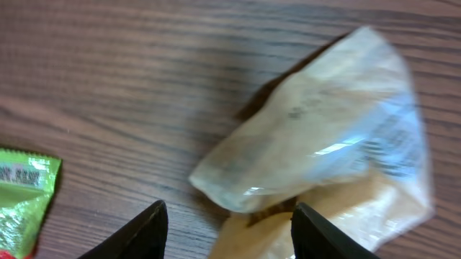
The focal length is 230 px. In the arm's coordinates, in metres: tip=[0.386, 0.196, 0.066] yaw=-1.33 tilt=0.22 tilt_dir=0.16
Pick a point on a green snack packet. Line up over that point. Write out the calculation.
Green snack packet: at (27, 169)
Going straight down, the gripper lands at: (227, 157)
Offset right in the image ≈ -0.139 m
Offset up in the image ≈ -0.009 m
Image right, in the arm's axes = (cos(yaw), sin(yaw)) = (cos(-1.33), sin(-1.33)) = (0.238, -0.971)
Image up, in the arm's axes = (-sin(yaw), cos(yaw)) = (0.971, 0.238)
Move = offset right × image right + offset up × image up = -0.139 × (0.238, -0.971) + (-0.009) × (0.971, 0.238) = (-0.042, 0.133) m
New position = tip + move = (0.386, 0.196) + (-0.042, 0.133) = (0.344, 0.329) m
Length of the move = √((-0.042)² + 0.133²) = 0.139 m
Lined up before the move (within 0.02 m)? 0.139 ≥ 0.02, so no
